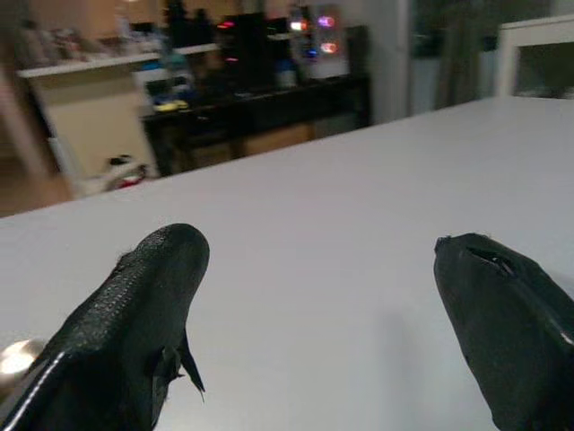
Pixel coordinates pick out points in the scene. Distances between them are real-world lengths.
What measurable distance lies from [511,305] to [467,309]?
1.5cm

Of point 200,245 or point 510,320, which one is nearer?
point 510,320

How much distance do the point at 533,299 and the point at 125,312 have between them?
0.074 m

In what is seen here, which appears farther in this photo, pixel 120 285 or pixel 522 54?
pixel 522 54

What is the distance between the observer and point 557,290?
0.223 feet

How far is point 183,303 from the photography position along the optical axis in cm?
8.6

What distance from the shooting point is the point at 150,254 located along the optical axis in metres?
0.076

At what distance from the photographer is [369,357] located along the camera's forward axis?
0.239 metres

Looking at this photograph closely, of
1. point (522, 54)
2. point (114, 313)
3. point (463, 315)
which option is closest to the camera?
point (114, 313)

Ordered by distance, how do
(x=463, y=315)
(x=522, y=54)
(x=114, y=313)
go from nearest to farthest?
(x=114, y=313)
(x=463, y=315)
(x=522, y=54)

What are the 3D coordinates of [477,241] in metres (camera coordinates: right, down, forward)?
(0.044, 0.006, 0.085)

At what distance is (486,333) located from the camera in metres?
0.077

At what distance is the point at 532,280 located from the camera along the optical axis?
70 millimetres

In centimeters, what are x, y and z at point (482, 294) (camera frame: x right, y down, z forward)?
(4.2, 1.7, 7.9)

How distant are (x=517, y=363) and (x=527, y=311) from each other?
0.010m

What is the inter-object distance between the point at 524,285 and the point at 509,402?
0.023m

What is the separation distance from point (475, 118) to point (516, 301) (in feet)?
3.068

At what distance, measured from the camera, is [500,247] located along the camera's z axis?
80mm

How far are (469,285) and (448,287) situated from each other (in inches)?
0.41

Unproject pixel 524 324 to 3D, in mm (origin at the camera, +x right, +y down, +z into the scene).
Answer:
(44, 20, 68)

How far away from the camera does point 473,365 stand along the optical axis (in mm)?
83

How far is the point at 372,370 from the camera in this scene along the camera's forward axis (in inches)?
8.99

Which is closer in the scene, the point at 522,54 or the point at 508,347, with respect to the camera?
the point at 508,347
